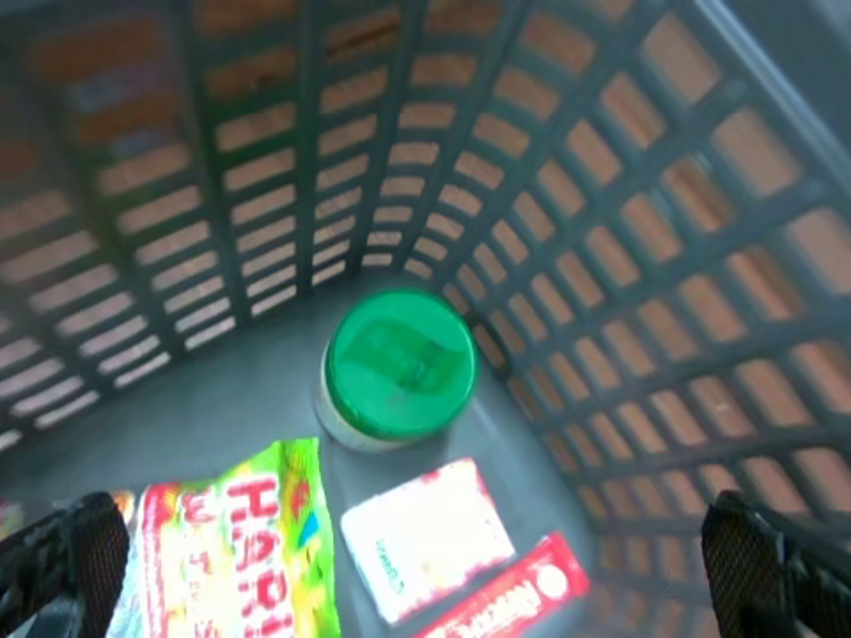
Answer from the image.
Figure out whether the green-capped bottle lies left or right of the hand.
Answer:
left
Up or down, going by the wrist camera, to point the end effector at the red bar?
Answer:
down
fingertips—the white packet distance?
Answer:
208 millimetres
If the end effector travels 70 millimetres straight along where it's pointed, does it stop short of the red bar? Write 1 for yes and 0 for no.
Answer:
1
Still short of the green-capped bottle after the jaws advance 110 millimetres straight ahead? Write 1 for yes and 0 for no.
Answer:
1
